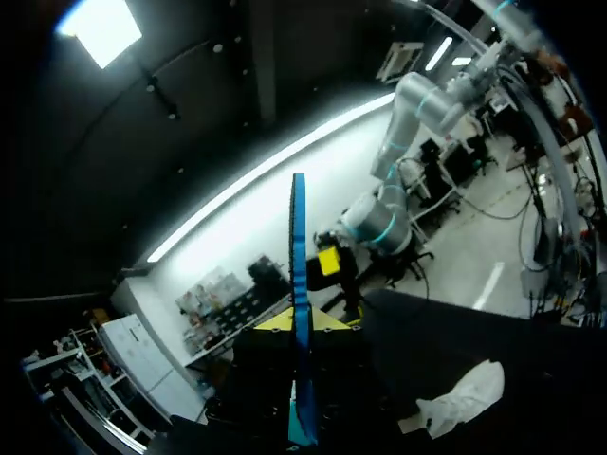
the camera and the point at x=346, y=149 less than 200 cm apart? Nope
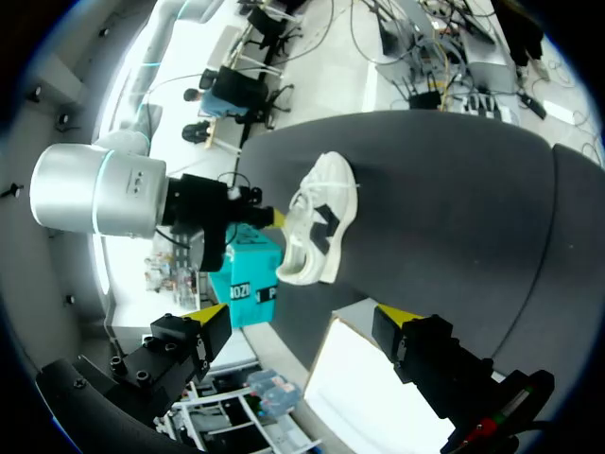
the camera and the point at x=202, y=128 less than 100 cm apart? Nope
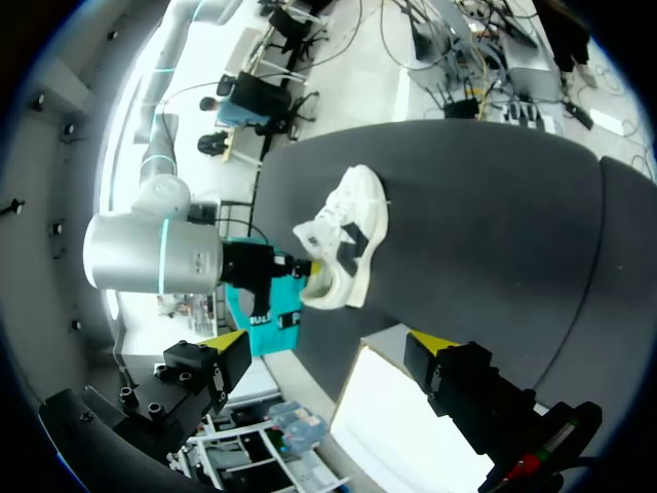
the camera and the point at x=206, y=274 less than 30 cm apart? Yep
